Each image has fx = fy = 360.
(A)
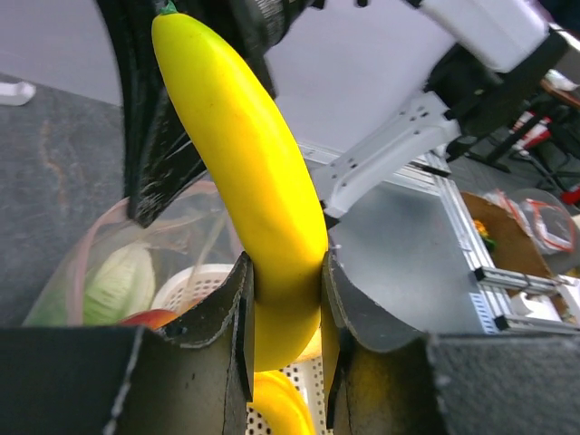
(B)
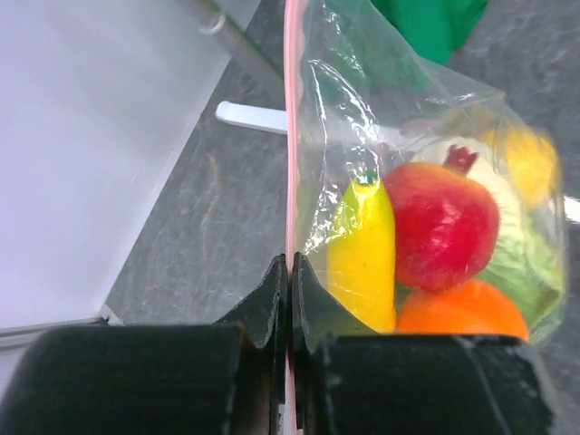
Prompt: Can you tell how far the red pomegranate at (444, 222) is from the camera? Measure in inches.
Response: 7.4 inches

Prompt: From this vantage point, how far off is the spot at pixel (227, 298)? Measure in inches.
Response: 21.5 inches

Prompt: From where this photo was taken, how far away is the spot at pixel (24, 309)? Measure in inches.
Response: 22.0 inches

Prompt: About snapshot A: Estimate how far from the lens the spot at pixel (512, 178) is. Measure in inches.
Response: 129.4 inches

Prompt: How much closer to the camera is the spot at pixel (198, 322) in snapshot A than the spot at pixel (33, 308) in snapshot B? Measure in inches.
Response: 19.2 inches

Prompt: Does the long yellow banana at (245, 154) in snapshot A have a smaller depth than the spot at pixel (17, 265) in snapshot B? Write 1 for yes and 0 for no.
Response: 1

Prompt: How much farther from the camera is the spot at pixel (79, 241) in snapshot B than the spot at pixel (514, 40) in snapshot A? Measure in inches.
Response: 9.6 inches

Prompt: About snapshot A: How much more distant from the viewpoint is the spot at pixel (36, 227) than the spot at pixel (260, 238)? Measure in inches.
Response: 12.9 inches

